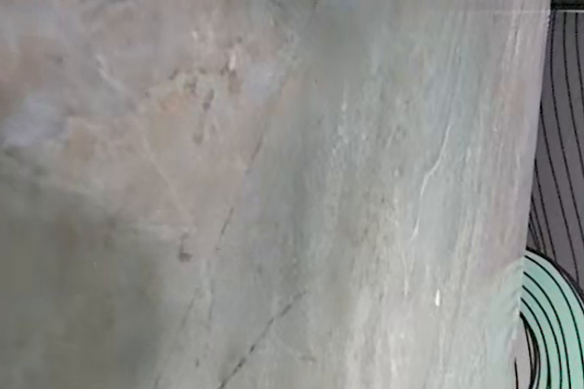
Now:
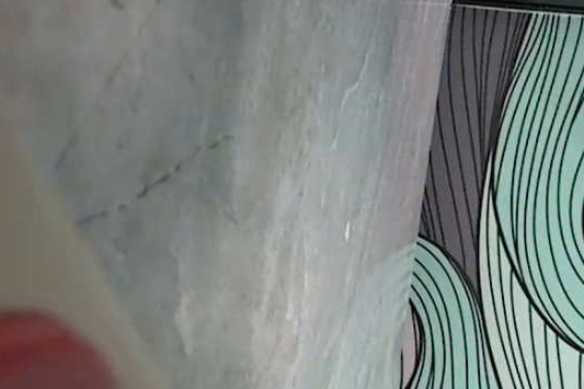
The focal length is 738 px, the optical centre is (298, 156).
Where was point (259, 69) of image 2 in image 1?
[327, 219]
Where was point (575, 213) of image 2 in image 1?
out of view
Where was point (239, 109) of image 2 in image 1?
[310, 262]
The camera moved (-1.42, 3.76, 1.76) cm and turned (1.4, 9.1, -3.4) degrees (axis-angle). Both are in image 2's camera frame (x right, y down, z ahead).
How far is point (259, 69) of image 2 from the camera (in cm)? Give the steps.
Same point in image 1: (327, 219)
Lens distortion: small, but non-square pixels can throw off triangulation
Depth ~ 16.8 cm
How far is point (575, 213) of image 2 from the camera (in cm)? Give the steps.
Same point in image 1: out of view, so can't triangulate
Depth ~ 64.3 cm
